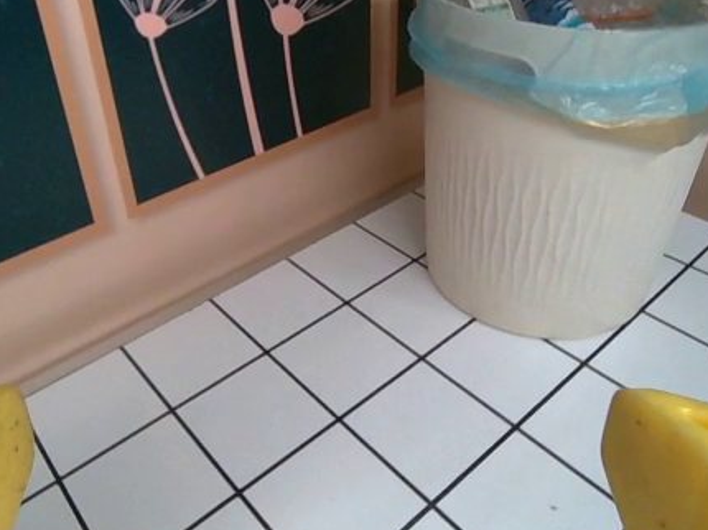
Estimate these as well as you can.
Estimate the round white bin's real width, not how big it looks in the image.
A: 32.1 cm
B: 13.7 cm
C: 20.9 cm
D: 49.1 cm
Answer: C: 20.9 cm
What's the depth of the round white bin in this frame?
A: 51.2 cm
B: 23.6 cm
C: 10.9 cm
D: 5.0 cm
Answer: A: 51.2 cm
